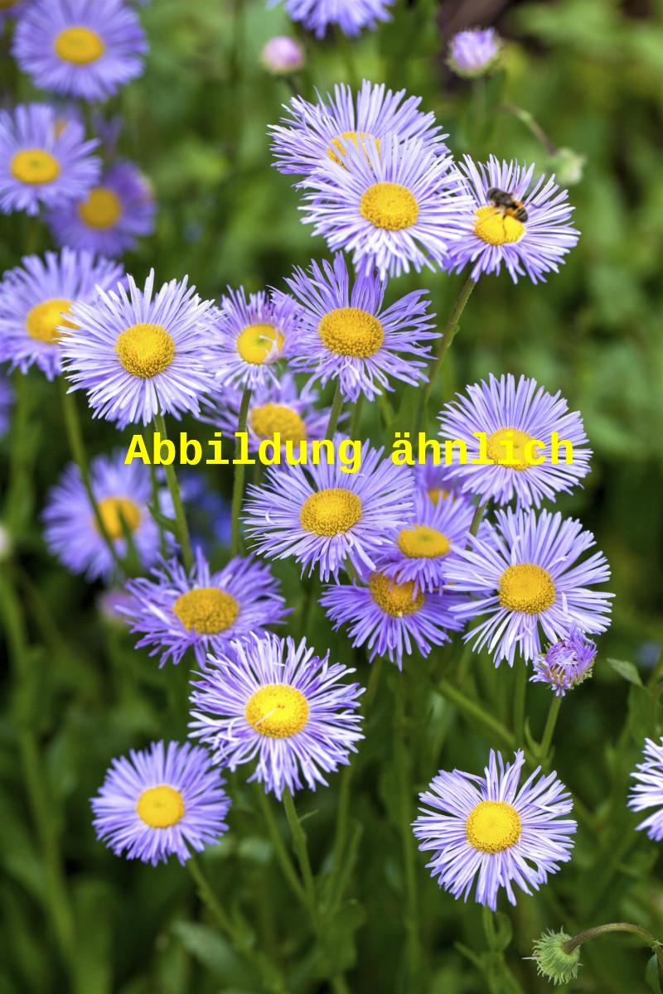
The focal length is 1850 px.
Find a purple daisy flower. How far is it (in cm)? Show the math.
Location: (349, 125)
Opposite edges: (273, 139), (433, 113)
Size in pixels = √((433 - 273)² + (139 - 113)²) = 162 px
Actual size ≈ 4.5 cm
Distance = focal length × actual size / size in pixels = 1850 × 4.5 / 162 = 51.4 cm
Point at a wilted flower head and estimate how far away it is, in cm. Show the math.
Location: (566, 662)
Opposite edges: (532, 682), (589, 639)
Size in pixels = √((589 - 532)² + (682 - 639)²) = 71 px
Actual size ≈ 1.9 cm
Distance = focal length × actual size / size in pixels = 1850 × 1.9 / 71 = 49.5 cm
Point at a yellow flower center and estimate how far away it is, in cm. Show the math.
Location: (205, 610)
Opposite edges: (173, 608), (239, 611)
Size in pixels = √((239 - 173)² + (611 - 608)²) = 66 px
Actual size ≈ 1.9 cm
Distance = focal length × actual size / size in pixels = 1850 × 1.9 / 66 = 53.3 cm
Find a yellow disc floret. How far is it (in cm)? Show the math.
Location: (350, 332)
Opposite edges: (318, 325), (383, 339)
Size in pixels = √((383 - 318)² + (339 - 325)²) = 66 px
Actual size ≈ 1.8 cm
Distance = focal length × actual size / size in pixels = 1850 × 1.8 / 66 = 50.5 cm
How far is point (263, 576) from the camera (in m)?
0.55
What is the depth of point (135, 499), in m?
0.80
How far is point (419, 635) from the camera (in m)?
0.52
